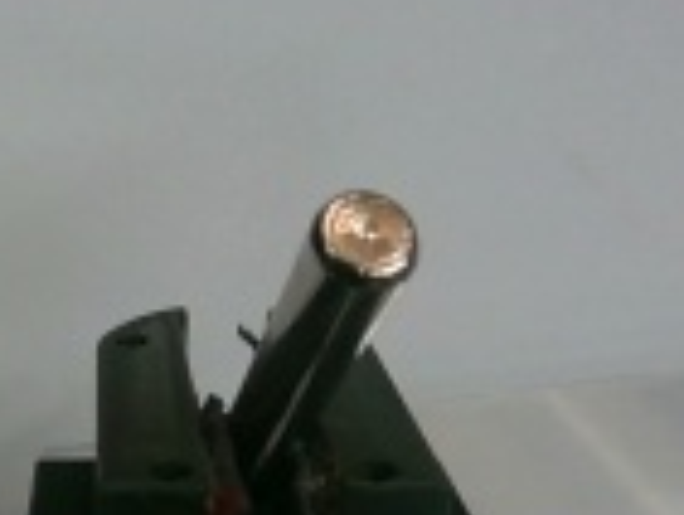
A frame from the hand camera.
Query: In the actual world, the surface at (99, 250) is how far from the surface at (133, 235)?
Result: About 0.6 cm.
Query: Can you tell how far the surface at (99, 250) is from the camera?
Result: 16.3 cm from the camera.
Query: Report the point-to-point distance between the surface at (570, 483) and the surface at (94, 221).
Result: approx 8.4 cm
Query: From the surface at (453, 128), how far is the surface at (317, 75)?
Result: Straight line: 2.7 cm.
